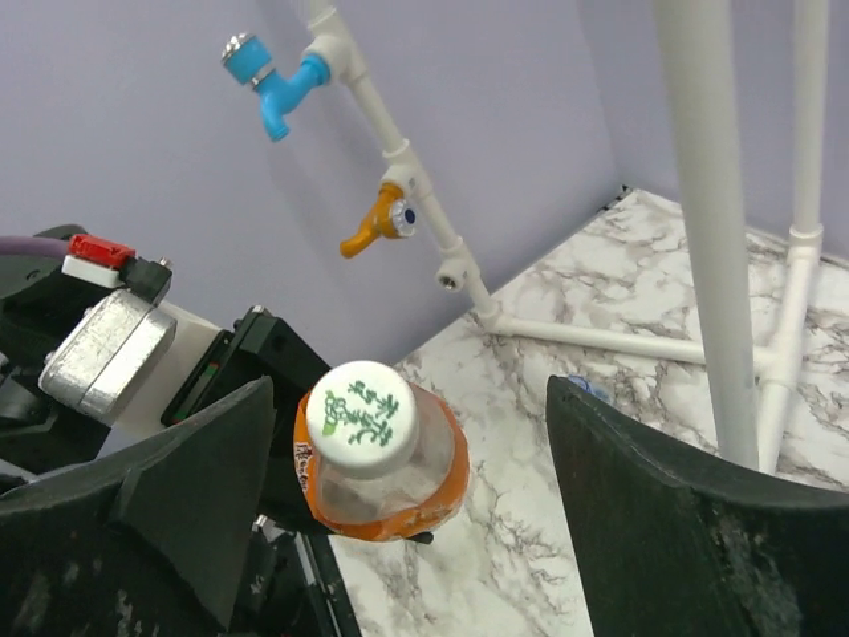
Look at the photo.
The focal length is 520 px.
**Question:** Is the white pipe near x=694, y=27 in the direction the gripper goes when it moves left in the camera image?
**Answer:** no

**Question:** To have a horizontal scan of the image reach the orange bottle near x=381, y=451 only after the white pipe near x=694, y=27, should it begin at the right or left edge?
**Answer:** right

